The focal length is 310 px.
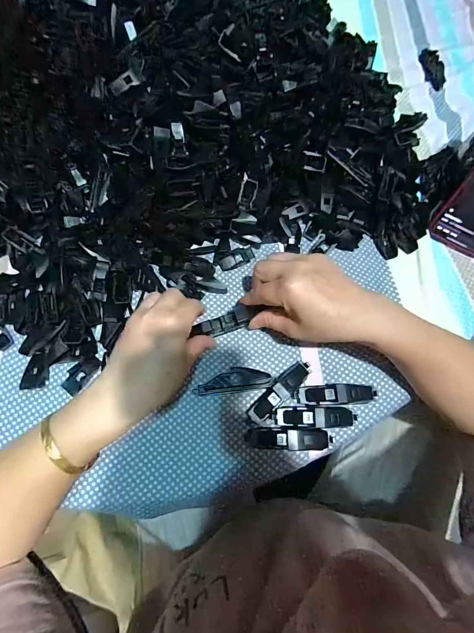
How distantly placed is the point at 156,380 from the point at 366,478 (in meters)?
0.333

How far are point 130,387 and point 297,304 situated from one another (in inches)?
5.81

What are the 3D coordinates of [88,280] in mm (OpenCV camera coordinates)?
(-156, -38, 323)

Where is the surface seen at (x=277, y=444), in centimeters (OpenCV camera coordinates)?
(3.9, 12.0, 29.7)

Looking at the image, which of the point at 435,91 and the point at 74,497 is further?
the point at 435,91

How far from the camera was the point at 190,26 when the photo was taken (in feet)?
1.317

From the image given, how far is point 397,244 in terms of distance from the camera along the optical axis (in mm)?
369

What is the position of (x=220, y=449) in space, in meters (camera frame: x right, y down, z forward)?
(-0.015, 0.126, 0.298)

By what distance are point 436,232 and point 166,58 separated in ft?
1.252

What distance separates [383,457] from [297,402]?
0.624 ft

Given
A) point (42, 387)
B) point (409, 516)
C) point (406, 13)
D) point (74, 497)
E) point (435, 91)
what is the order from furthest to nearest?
point (406, 13), point (435, 91), point (409, 516), point (42, 387), point (74, 497)

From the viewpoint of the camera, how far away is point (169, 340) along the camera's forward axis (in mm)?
253

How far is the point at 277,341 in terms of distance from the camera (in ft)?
1.083

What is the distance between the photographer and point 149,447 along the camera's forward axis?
0.968 ft

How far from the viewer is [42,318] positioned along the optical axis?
12.53 inches

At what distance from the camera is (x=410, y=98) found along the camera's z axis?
1.480 ft

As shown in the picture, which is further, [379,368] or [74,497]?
[379,368]

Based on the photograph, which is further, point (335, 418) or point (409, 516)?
point (409, 516)

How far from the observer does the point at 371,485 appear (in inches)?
16.25

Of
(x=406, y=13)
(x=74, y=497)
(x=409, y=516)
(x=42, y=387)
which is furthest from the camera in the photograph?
(x=406, y=13)

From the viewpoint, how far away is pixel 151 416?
304 mm

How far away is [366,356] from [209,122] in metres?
0.311

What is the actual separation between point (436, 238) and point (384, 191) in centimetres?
8.7
